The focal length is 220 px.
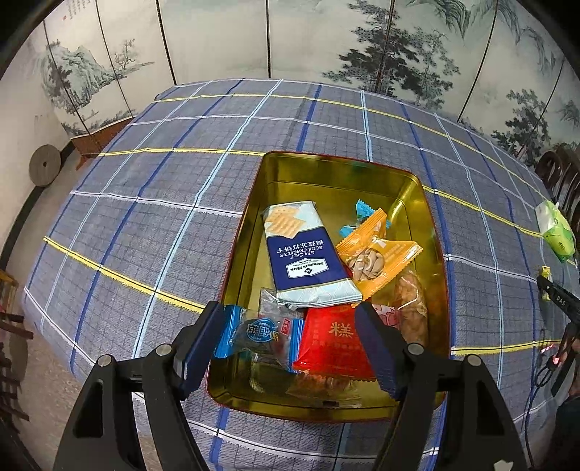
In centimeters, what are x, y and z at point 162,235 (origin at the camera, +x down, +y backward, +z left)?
(-1.2, -23.1, 14.8)

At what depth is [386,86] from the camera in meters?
0.731

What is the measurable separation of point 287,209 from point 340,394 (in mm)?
175

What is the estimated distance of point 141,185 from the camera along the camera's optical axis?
0.897 ft

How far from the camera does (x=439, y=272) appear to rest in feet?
0.537

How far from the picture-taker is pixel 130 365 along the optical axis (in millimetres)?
63

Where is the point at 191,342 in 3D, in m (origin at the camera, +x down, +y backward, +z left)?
(0.038, -0.076, 0.038)

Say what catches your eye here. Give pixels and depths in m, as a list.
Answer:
- gold tin (433, 232): 0.180 m

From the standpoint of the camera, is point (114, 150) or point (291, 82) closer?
point (114, 150)

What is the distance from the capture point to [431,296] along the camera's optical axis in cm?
17.2

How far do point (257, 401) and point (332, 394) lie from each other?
63 millimetres

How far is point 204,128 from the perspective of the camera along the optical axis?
0.341 m

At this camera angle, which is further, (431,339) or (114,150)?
(114,150)

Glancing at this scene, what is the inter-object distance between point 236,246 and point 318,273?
0.066 metres

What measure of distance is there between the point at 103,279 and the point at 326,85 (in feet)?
1.969

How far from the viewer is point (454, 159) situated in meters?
0.321

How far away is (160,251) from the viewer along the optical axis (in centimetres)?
22.2

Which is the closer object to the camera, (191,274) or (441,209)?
(191,274)
